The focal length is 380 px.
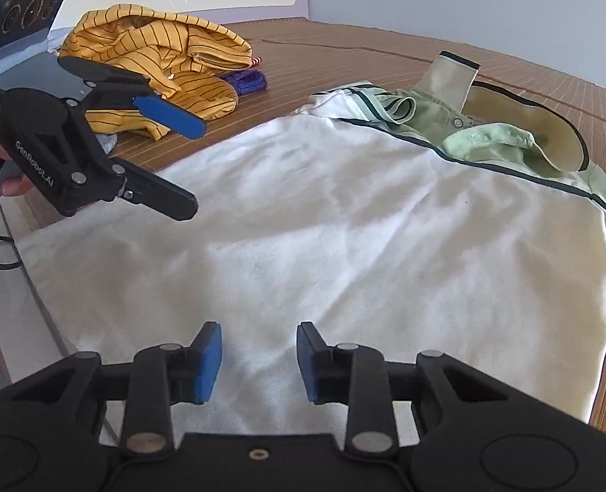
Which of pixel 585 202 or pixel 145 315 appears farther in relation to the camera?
pixel 585 202

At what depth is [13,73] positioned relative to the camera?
0.535 feet

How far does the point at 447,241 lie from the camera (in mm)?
241

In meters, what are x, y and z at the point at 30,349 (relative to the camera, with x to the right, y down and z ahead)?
(-0.162, 0.064, 0.182)

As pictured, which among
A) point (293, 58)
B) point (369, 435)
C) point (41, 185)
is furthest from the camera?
point (293, 58)

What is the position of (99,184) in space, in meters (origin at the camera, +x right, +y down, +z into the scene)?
(-0.098, -0.030, 0.166)

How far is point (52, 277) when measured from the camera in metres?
0.21

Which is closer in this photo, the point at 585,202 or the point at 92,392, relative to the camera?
the point at 92,392

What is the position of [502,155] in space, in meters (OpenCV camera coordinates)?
(0.194, -0.085, 0.327)

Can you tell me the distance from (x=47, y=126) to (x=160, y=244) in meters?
0.11

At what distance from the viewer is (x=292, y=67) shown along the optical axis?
69.6 cm

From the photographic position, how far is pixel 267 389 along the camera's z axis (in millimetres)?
158

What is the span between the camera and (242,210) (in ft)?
0.90

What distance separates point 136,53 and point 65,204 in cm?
38.4

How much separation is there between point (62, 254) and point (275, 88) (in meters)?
0.42

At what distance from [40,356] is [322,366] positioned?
17.8 cm

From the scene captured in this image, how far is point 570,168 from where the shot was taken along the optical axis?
290 millimetres

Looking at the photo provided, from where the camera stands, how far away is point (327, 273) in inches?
8.64

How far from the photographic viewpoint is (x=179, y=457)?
5.2 centimetres

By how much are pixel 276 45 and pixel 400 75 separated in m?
0.50

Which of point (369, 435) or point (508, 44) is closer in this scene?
point (369, 435)

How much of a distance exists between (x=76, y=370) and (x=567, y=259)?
0.27m

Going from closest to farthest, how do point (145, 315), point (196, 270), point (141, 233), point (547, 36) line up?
1. point (145, 315)
2. point (196, 270)
3. point (141, 233)
4. point (547, 36)
